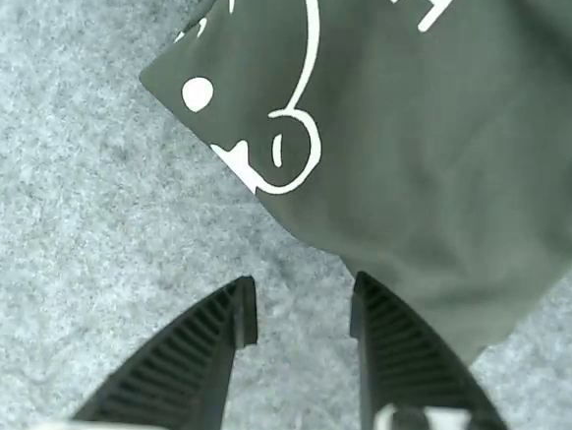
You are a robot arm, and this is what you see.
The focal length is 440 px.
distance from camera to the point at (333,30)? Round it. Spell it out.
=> Fifteen centimetres
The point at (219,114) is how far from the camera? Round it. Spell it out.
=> Seventeen centimetres
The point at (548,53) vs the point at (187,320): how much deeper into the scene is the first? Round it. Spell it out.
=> Four centimetres
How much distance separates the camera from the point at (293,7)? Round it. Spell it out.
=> Fifteen centimetres
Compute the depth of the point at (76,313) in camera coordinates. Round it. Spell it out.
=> Nineteen centimetres
